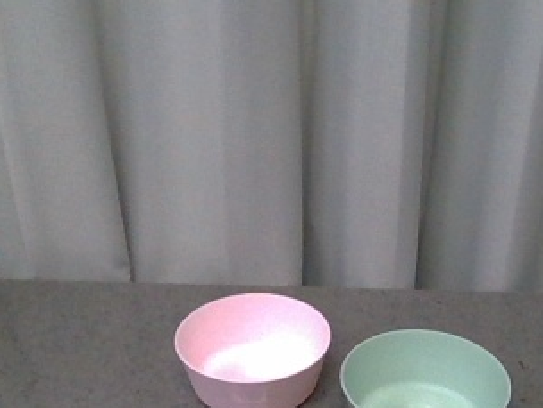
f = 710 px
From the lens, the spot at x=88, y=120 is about 65.0 cm away.
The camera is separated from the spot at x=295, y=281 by 71.8 cm.
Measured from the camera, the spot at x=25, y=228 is 69.4 cm away.
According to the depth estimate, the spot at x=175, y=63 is 62.7 cm from the camera.
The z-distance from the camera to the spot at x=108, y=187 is 68.3 cm.
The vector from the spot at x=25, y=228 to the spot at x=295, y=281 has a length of 26.6 cm.
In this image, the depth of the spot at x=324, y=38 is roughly 63.5 cm.
